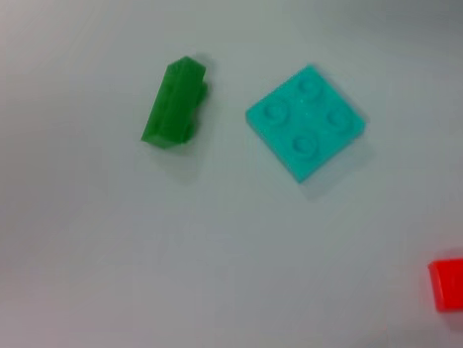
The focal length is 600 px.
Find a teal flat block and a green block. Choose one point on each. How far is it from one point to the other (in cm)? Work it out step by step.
Teal flat block: at (306, 121), depth ≈ 21.6 cm
Green block: at (173, 102), depth ≈ 21.4 cm
Gap in the image plane ≈ 4.8 cm
Depth gap = 21.6 - 21.4 = 0.2 cm
Straight-line distance = √(gap in the image plane² + depth gap²) = √(4.8² + 0.2²) = 4.8 cm
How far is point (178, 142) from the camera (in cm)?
21.1
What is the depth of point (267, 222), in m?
0.21
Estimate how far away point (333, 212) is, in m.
0.21
